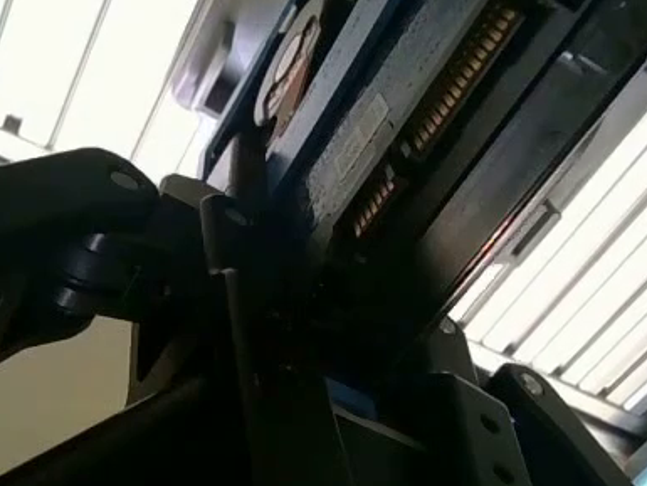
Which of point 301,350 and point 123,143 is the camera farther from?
point 123,143
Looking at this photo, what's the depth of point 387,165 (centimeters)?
11.1
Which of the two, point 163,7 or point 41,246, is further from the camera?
point 163,7
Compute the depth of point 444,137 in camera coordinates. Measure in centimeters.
10.5
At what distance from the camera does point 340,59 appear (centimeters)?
13.4
